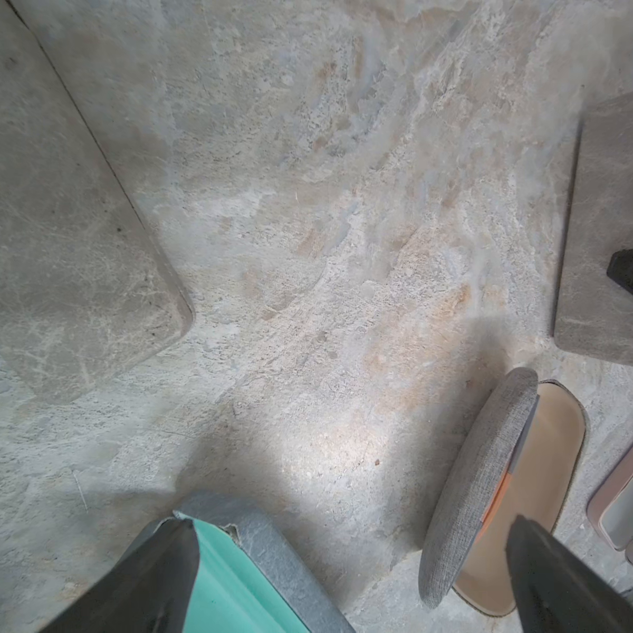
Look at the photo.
the closed grey slab case at pixel (26,218) forward distance from tips along the approach axis:
7.1cm
left or right from the jaws to the closed grey slab case at pixel (26,218):
left
